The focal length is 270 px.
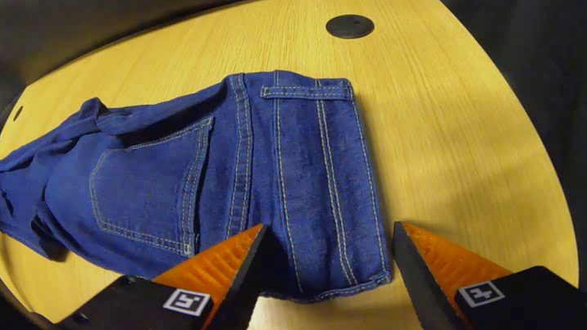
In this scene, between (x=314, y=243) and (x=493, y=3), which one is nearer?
(x=314, y=243)

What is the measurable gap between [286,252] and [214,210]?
5.3 centimetres

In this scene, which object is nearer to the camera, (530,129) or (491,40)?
(530,129)

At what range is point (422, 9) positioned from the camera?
0.849ft

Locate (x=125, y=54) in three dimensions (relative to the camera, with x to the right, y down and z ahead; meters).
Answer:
(-0.284, -0.184, 0.329)

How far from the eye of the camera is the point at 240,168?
0.561 ft

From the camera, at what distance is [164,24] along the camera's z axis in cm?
35.2

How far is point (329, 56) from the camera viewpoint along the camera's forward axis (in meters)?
0.24

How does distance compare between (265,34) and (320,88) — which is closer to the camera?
(320,88)

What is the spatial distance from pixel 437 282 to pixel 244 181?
0.413ft

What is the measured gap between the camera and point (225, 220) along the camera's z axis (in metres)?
0.16

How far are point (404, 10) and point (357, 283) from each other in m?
0.34

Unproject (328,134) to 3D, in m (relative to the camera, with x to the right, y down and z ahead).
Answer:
(0.023, -0.023, 0.173)

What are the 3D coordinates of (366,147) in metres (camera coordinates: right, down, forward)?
(0.047, -0.012, 0.168)

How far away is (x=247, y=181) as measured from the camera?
16.6cm

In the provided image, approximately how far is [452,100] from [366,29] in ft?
0.45

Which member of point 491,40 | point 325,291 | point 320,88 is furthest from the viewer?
point 491,40

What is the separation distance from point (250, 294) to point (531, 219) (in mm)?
187

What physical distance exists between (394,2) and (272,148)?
0.30m

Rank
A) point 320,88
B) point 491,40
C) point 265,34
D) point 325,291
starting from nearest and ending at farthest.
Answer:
point 325,291 → point 320,88 → point 265,34 → point 491,40

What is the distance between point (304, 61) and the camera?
24.1 centimetres

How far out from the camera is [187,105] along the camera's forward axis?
19.0 centimetres

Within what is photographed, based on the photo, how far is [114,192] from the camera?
0.17m
